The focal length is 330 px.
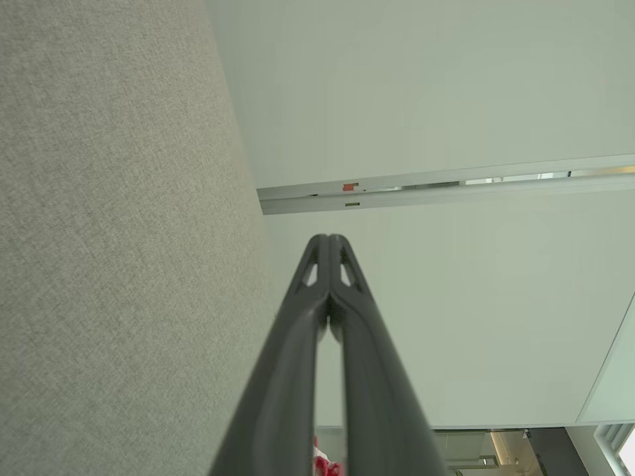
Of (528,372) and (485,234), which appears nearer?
(485,234)

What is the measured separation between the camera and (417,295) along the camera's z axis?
2.953ft

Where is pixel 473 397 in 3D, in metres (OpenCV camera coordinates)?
(0.534, 0.545, 1.099)

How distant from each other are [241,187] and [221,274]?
11.7cm

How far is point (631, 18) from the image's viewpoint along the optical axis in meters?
0.53

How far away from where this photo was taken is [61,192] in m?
0.15

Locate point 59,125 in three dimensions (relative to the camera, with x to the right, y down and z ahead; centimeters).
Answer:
(-12.9, -5.6, 15.5)

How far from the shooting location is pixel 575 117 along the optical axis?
2.067 feet

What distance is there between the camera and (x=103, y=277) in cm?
17.8

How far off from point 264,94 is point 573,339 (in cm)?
109.0

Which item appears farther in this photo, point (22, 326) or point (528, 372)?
point (528, 372)

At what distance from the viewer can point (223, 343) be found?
11.98 inches

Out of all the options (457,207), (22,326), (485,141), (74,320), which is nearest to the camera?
(22,326)

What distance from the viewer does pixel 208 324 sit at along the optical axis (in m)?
0.28

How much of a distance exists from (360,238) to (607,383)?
3.258 ft

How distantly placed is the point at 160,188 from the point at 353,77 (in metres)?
0.53

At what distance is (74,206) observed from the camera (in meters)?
0.16

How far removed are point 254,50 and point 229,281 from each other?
1.693 ft

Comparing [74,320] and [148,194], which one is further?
[148,194]

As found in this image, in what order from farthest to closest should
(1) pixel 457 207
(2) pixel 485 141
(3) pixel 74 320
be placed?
(1) pixel 457 207 > (2) pixel 485 141 > (3) pixel 74 320

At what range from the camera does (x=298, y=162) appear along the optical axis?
0.73 metres

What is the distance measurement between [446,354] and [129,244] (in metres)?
1.03

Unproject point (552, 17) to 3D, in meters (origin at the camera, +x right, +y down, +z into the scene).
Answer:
(0.426, -0.399, 0.545)
